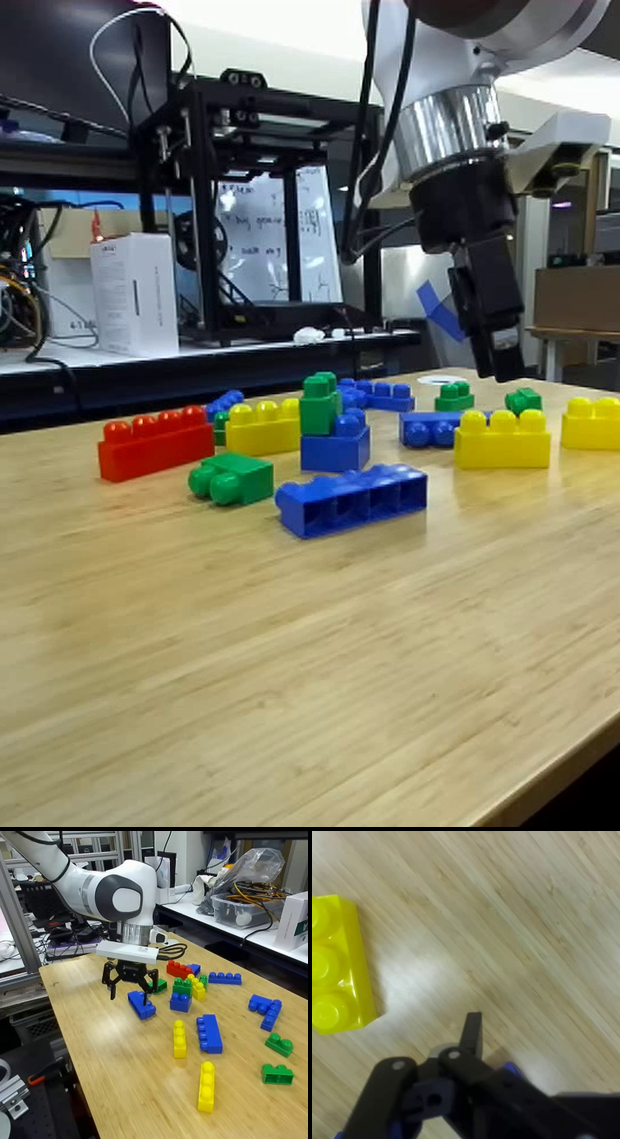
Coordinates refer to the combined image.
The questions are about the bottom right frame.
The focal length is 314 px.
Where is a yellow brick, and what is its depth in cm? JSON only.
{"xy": [335, 967], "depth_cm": 21.1}
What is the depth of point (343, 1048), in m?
0.259
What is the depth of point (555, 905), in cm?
27.6
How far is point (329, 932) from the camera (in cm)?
21.5
